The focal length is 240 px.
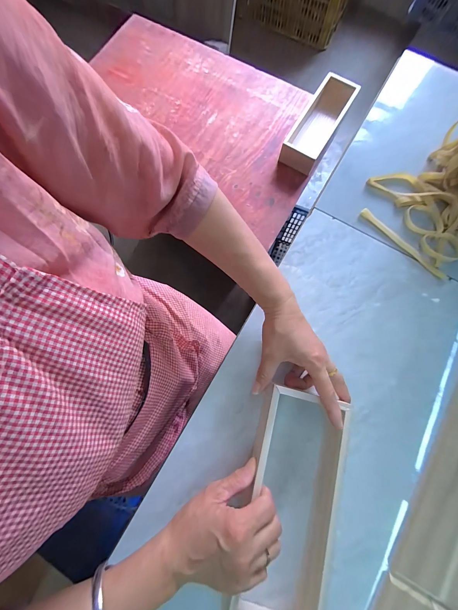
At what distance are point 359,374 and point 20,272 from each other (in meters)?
0.41

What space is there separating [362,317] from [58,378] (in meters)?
0.39

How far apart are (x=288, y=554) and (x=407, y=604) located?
15.5cm

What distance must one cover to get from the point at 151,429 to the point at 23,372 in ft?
0.88

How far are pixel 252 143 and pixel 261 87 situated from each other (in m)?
0.22

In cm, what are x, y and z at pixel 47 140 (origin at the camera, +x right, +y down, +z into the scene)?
(-11.6, -10.6, 15.5)

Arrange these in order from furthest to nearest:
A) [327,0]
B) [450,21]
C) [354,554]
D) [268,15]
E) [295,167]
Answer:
[268,15] → [327,0] → [450,21] → [295,167] → [354,554]

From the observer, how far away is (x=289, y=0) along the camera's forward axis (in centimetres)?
128.8

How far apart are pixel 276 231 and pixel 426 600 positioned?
0.69 m

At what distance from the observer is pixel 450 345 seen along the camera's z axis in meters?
0.36

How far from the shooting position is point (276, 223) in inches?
26.35

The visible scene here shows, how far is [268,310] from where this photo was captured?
306 mm

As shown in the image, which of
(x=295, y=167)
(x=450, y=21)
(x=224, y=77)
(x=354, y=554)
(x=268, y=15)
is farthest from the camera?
(x=268, y=15)

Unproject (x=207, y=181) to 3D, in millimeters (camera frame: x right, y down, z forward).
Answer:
(-25, -143, 278)

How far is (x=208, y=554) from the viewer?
240mm

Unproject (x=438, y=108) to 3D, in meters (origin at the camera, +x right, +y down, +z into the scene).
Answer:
(0.391, -0.368, 0.449)

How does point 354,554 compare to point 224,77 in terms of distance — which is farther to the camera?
point 224,77

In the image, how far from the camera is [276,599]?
12.15 inches

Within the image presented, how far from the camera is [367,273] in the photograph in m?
0.40

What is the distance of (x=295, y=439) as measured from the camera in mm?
348

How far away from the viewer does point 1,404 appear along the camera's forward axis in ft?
0.43

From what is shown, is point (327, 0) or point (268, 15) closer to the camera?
point (327, 0)

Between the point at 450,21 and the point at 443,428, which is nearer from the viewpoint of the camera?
the point at 443,428
